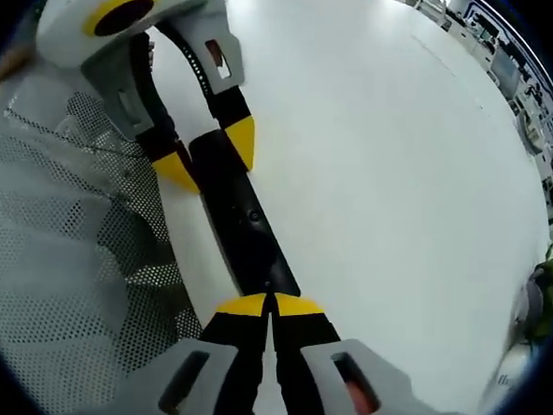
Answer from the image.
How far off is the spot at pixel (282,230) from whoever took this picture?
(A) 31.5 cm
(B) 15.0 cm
B
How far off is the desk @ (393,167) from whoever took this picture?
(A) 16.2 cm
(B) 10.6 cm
A
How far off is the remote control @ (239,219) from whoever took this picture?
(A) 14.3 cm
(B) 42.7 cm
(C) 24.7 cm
A
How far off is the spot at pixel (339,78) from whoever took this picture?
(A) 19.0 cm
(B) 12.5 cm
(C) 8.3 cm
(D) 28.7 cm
A
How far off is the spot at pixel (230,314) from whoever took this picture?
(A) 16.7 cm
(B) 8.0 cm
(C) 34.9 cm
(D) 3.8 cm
B
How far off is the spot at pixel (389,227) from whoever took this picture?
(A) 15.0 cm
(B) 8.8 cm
A
